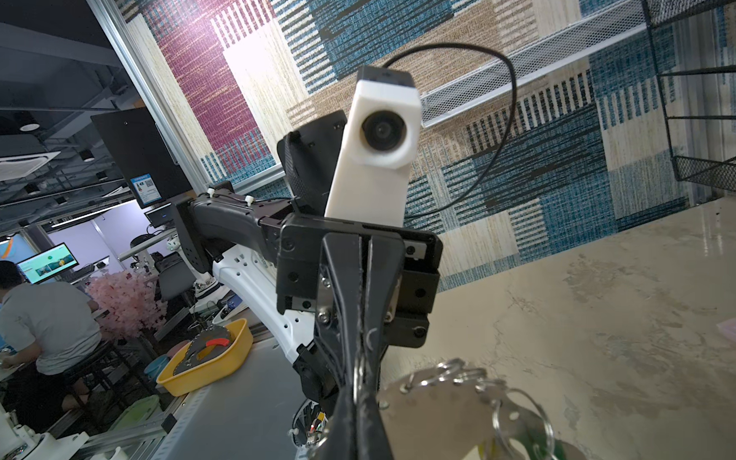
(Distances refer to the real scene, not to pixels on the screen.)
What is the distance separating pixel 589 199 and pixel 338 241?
712 mm

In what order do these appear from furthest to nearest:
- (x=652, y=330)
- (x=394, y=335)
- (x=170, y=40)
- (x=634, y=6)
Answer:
(x=170, y=40) → (x=634, y=6) → (x=652, y=330) → (x=394, y=335)

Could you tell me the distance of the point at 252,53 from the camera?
606mm

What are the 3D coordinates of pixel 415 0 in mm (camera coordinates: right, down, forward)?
(90, -420, 556)

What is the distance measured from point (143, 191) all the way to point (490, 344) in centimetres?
88.4

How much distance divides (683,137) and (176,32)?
106.8cm

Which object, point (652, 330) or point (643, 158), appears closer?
point (652, 330)

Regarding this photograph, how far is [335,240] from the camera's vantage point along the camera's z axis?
0.508 feet

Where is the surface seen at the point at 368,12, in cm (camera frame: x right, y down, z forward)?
(-0.1, -40.8, 56.8)

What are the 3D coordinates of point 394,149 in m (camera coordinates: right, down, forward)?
(0.014, -0.040, 0.151)

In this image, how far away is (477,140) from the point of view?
2.064 feet

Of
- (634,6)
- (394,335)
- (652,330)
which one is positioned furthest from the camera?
(634,6)

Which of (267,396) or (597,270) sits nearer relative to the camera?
(597,270)

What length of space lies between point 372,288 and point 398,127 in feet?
0.250

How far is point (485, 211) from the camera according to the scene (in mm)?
678

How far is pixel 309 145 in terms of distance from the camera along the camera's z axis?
0.229 meters

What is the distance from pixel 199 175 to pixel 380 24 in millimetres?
537

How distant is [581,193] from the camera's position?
2.129 feet

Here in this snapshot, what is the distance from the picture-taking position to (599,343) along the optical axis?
0.415m

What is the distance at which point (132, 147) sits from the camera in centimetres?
70.6

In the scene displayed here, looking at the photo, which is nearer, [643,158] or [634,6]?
[634,6]

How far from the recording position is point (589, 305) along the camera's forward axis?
0.478m

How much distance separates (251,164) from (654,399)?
0.775m
